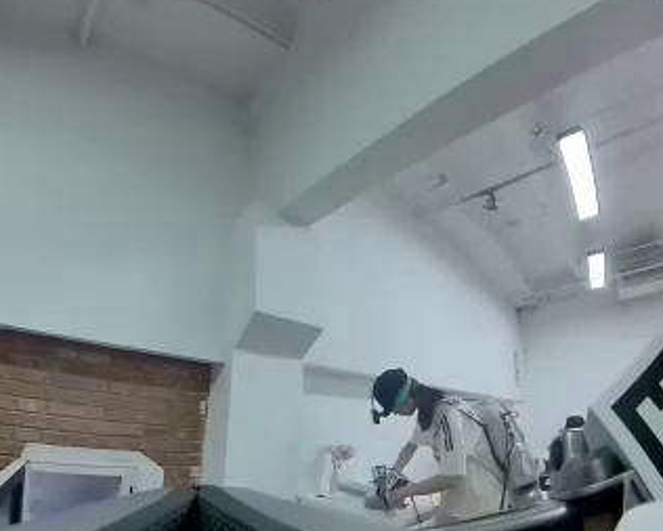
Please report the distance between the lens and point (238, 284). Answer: ~53 inches.
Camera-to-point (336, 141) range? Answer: ~55 inches.
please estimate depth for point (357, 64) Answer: ~56 inches.
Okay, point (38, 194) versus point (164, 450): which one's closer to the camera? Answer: Point (38, 194).
